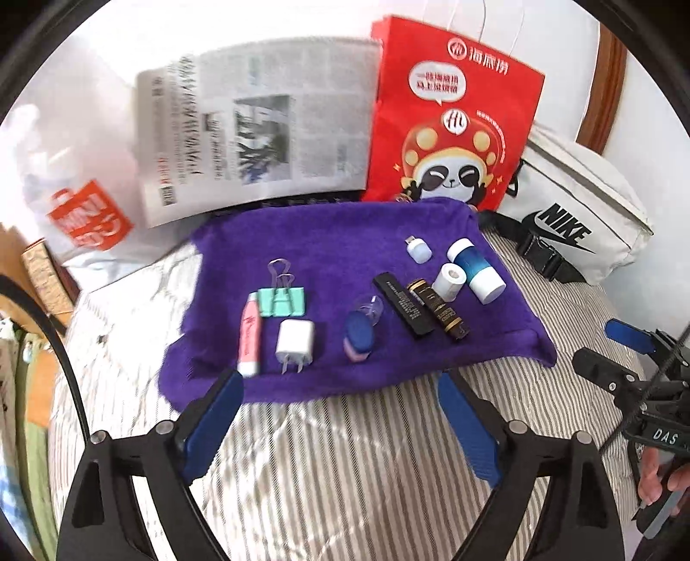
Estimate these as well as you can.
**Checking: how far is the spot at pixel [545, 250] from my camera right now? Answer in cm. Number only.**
30.1

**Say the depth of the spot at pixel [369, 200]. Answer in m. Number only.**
0.336

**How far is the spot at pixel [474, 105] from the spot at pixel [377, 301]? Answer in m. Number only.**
0.274

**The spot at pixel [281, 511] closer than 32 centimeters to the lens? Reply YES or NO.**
YES

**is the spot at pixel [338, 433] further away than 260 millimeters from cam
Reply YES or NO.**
NO

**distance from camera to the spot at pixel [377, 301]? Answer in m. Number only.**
0.266

